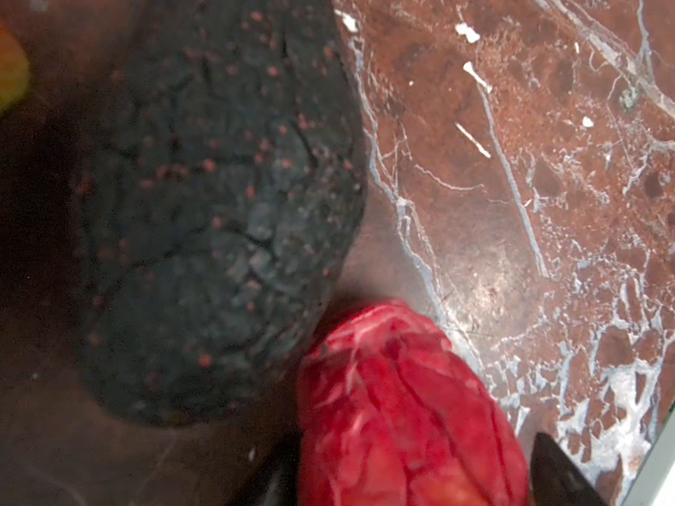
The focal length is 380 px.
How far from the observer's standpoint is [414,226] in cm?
11.6

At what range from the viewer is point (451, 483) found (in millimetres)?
64

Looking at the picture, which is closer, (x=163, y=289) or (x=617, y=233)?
(x=163, y=289)

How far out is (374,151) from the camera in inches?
4.55

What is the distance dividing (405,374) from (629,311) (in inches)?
4.15

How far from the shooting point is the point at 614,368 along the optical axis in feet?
0.402

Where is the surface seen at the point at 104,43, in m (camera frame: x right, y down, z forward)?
(-0.057, -0.049, 0.108)

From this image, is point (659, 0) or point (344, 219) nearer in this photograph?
point (344, 219)

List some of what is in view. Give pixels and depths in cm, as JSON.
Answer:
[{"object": "red-yellow strawberry-like fruit", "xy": [405, 430], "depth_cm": 7.1}, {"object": "dark avocado", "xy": [226, 181], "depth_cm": 6.1}]

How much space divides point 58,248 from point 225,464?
0.062 meters

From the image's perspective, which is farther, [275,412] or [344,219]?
[275,412]

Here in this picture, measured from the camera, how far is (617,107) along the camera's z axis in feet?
0.425

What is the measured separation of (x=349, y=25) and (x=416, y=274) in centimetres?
7.5

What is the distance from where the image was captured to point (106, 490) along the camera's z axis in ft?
0.336

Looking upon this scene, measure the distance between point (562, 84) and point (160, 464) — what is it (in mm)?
165

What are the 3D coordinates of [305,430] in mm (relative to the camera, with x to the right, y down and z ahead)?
(-6, 34, 82)

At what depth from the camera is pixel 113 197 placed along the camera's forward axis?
0.063 metres

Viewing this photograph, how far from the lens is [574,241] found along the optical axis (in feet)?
0.405
